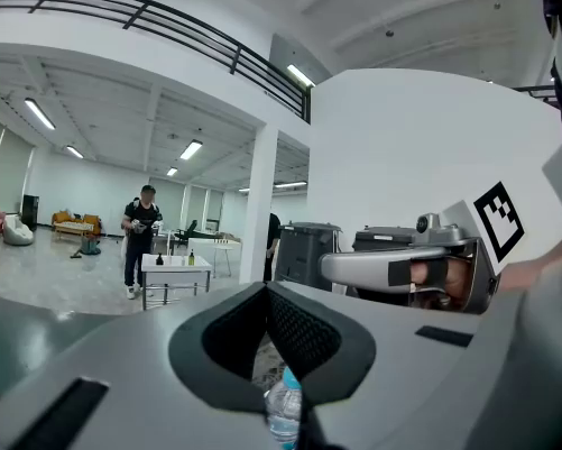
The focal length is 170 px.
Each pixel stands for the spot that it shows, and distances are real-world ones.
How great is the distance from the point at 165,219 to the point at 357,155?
5.700 meters

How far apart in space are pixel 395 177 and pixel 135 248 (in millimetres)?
3328

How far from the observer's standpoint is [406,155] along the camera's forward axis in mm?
1625

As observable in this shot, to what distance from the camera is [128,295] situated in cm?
166.9

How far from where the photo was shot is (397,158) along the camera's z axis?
1.695 m

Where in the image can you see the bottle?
[284, 415]

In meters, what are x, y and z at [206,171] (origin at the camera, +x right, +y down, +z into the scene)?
(-2.104, -1.509, 4.347)

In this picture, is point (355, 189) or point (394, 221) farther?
point (355, 189)

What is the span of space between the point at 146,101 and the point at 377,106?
3.206 m

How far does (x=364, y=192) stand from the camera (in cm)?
198.1

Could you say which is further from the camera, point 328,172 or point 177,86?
point 328,172

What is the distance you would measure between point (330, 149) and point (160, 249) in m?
3.746

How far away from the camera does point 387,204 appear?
1.797m

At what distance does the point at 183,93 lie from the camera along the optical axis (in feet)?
4.148

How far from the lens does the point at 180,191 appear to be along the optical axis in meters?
5.138

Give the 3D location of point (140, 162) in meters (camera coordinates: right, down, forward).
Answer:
(-4.082, -1.732, 3.730)

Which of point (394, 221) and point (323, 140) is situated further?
point (323, 140)

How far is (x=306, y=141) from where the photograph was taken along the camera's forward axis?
2.464 metres
